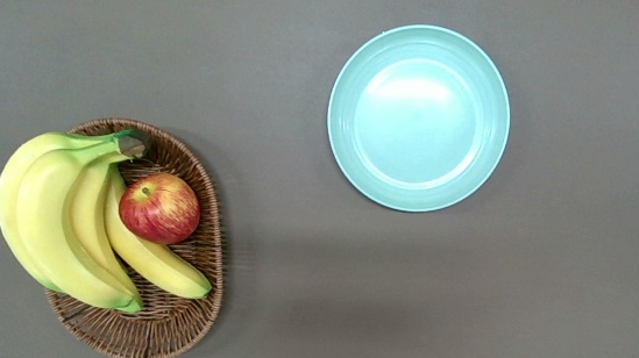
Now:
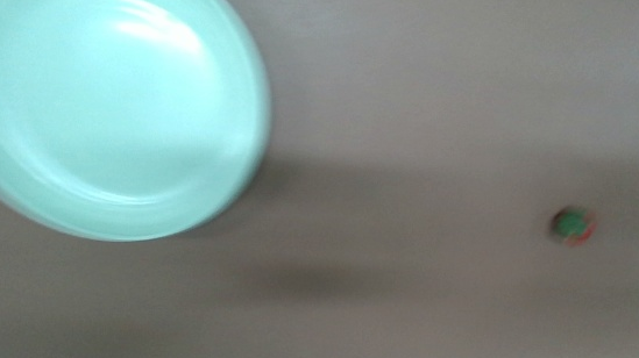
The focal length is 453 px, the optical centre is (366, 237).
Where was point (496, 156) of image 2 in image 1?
out of view
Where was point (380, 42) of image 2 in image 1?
[585, 68]
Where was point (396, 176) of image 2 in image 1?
[598, 160]
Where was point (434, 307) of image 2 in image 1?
[628, 261]
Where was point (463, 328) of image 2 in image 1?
out of view
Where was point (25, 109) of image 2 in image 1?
[367, 130]
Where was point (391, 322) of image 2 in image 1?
[595, 273]
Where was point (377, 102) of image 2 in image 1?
[584, 109]
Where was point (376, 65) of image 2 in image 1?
[583, 84]
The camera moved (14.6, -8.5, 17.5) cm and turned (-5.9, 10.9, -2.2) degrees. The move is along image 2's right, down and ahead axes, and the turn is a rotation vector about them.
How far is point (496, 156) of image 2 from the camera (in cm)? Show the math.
Match in image 1: out of view, so can't triangulate
Depth by eye ~ 38.9 cm
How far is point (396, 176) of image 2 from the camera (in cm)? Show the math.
Match in image 1: (598, 160)
Lens distortion: small
Without the rotation = (598, 160) rotated by (5.9, -10.9, 2.2) degrees = (505, 126)
Disparity in x = 505 - 396 = 109 px
Pixels from centre = 505 - 366 = 139 px
Depth = (focal length * move right - pixels from centre * move ahead) / disparity = (453 * 14.6 - 139 * 17.5) / 109 = (6613.8 - 2432.5) / 109 = 4181.3 / 109 = 38.4 cm
